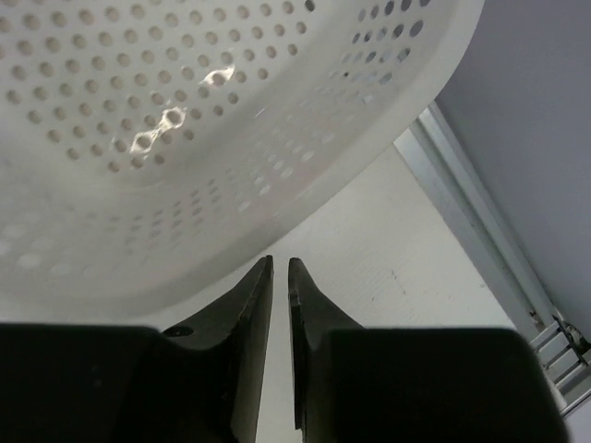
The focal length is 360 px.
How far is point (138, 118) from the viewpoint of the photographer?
198 mm

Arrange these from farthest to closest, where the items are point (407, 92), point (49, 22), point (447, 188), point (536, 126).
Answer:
point (447, 188) > point (536, 126) > point (49, 22) > point (407, 92)

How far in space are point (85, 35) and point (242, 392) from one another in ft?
0.634

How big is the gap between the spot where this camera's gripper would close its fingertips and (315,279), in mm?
109

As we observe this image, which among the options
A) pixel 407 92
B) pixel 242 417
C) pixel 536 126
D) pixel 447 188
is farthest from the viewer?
pixel 447 188

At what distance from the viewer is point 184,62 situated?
0.641ft

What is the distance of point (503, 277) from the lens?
316 mm

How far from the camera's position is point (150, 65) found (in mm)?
192

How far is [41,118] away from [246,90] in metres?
0.109

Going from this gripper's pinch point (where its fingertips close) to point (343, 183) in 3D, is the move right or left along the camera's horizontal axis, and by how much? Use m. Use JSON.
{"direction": "right", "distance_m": 0.025}

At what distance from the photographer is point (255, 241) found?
0.148 m

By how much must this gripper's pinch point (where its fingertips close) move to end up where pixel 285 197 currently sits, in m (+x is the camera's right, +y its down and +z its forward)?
(0.002, -0.029, 0.001)

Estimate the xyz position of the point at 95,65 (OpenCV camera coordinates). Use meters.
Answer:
(-0.104, -0.084, 0.186)

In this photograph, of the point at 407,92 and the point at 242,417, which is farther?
the point at 407,92

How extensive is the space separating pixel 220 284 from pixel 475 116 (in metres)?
0.200

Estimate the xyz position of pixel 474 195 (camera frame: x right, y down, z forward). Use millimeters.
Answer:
(138, -25, 278)

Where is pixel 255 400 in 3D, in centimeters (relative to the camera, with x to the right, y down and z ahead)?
(-1.2, 5.1, 10.6)

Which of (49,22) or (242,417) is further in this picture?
(49,22)

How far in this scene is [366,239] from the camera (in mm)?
254

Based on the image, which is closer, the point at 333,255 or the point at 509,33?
the point at 509,33

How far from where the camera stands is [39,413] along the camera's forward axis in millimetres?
30

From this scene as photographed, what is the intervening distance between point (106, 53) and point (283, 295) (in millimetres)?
178

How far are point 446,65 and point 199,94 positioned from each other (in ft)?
0.424

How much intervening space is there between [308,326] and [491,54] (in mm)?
191

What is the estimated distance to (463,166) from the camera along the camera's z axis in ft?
0.868

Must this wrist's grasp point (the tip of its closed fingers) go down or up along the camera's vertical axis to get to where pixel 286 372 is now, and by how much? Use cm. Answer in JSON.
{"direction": "down", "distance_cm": 9.4}

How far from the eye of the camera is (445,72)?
14.2 cm
